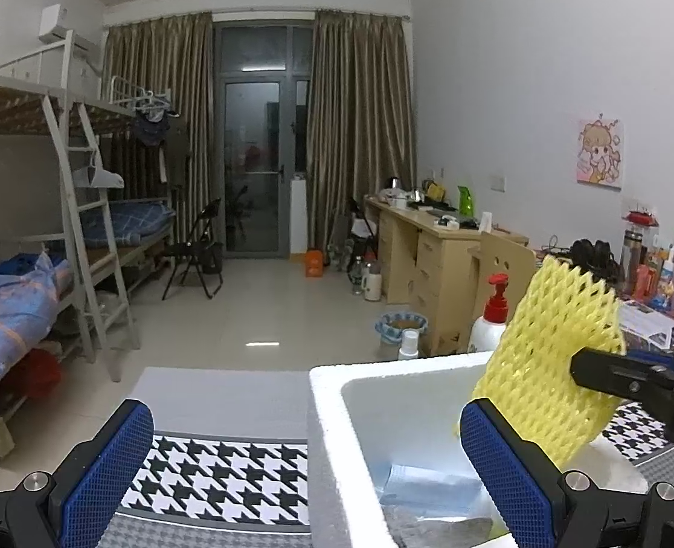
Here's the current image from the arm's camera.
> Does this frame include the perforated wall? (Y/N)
N
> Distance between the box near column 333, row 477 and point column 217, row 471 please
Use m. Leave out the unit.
0.24
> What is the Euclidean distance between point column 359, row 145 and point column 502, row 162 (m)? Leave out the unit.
1.82
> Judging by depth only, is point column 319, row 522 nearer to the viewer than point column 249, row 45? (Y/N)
Y
